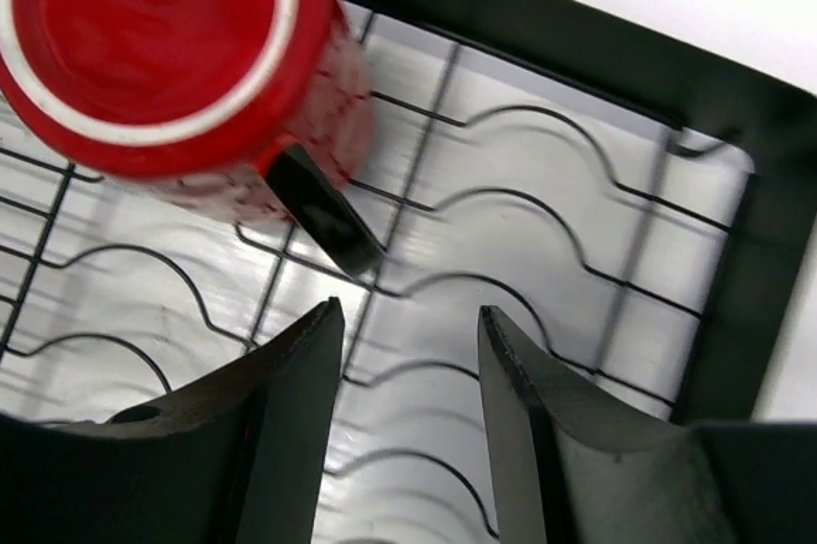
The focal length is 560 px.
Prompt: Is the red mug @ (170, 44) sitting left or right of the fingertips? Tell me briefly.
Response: Going by the photo, left.

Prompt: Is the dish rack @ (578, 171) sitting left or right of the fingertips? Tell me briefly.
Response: Going by the photo, right.

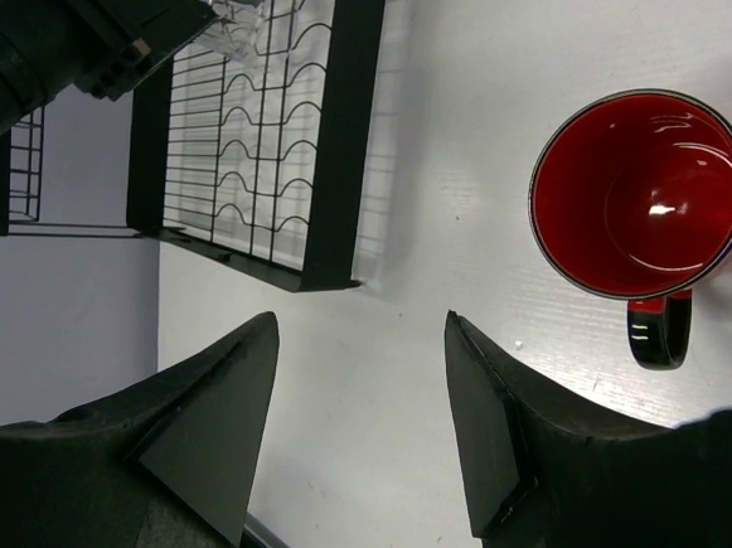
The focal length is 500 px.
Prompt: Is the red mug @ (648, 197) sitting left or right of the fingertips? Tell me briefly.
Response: Going by the photo, right.

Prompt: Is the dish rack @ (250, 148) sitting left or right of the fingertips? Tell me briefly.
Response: Going by the photo, left.

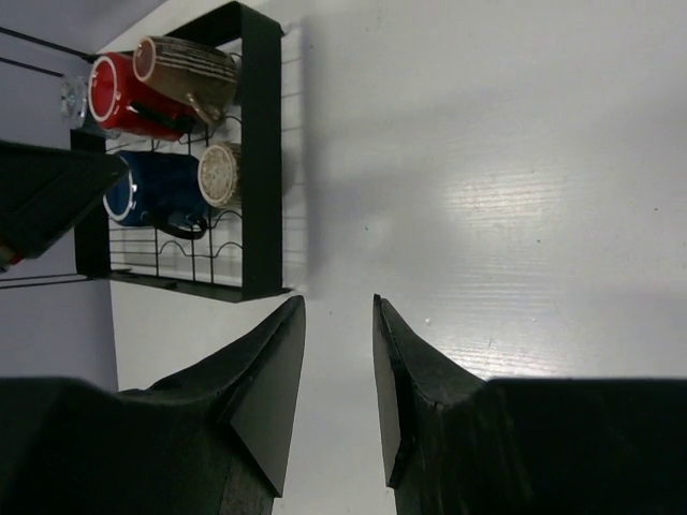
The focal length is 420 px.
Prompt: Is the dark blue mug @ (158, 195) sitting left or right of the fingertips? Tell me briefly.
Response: Going by the photo, left.

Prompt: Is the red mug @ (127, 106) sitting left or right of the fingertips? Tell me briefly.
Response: Going by the photo, left.

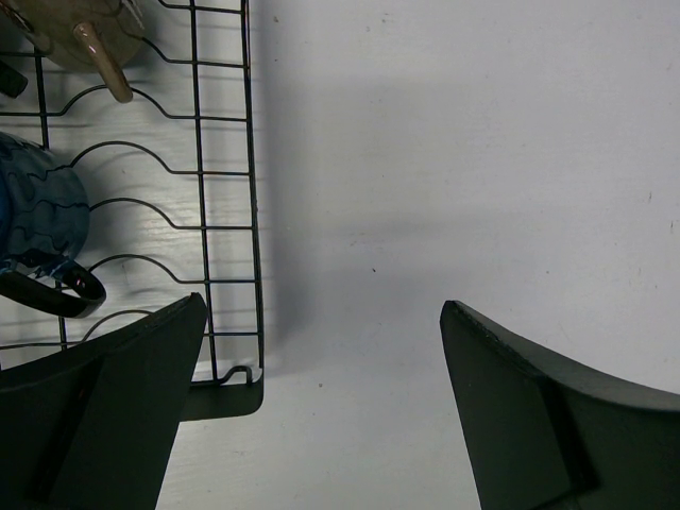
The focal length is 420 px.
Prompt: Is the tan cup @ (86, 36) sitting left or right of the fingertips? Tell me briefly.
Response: Going by the photo, left.

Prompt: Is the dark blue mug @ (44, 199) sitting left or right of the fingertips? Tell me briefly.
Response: Going by the photo, left.

